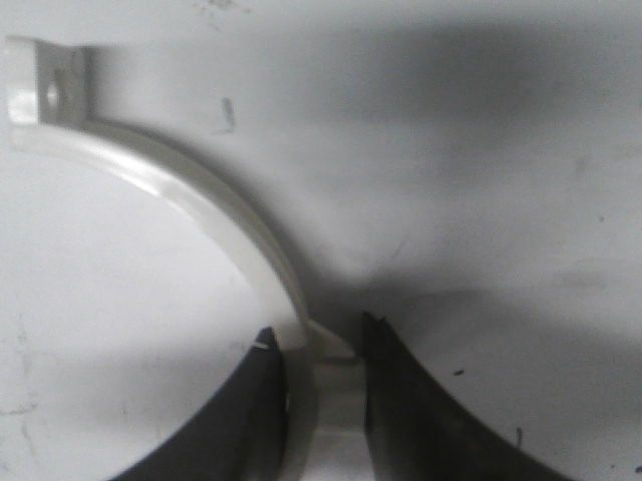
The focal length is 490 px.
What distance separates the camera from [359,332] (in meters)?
0.126

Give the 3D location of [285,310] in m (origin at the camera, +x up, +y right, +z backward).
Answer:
(-0.018, -0.007, -0.109)

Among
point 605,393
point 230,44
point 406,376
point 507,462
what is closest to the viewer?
point 507,462

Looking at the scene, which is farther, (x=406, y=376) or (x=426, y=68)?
(x=426, y=68)

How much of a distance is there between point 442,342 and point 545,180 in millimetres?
48

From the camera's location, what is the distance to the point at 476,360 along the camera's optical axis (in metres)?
0.130

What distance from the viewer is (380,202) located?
0.121 m

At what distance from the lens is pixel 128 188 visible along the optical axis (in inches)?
4.53

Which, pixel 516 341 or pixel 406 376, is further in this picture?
pixel 516 341

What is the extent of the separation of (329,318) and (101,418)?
6.6 centimetres

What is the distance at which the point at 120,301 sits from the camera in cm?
12.5

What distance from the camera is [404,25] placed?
0.113 m

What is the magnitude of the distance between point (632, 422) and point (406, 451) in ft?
0.332

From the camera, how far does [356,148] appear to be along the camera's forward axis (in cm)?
11.8

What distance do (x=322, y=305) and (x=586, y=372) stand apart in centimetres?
7.3

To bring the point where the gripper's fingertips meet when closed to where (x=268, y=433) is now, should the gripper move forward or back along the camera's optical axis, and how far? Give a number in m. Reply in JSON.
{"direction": "back", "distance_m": 0.032}

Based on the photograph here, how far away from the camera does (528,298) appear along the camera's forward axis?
0.127 m

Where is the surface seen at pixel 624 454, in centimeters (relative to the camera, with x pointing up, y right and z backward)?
(-6.2, 8.5, -13.7)

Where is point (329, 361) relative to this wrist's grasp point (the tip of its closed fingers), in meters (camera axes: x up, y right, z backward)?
(0.002, 0.000, 0.004)

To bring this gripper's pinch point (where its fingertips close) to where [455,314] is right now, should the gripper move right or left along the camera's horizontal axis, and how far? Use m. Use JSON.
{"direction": "right", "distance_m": 0.032}

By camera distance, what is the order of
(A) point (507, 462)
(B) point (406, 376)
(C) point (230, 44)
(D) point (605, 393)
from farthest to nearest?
1. (D) point (605, 393)
2. (C) point (230, 44)
3. (B) point (406, 376)
4. (A) point (507, 462)

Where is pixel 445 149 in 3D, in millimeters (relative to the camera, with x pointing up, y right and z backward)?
(19, 31, -119)

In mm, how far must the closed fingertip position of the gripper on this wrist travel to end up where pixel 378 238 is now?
32

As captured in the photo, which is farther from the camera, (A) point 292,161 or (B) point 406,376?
(A) point 292,161

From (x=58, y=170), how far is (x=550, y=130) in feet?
0.378

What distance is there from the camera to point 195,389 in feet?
0.426

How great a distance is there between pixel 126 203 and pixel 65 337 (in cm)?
3.9
